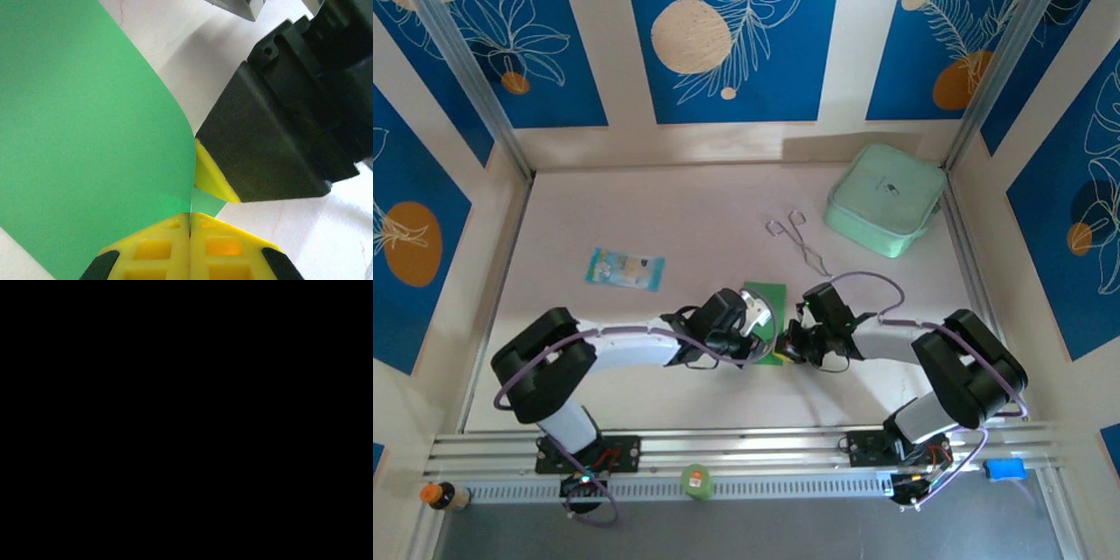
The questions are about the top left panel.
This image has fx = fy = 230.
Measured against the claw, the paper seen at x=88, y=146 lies left.
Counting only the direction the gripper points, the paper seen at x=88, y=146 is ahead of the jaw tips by 0.037 meters.
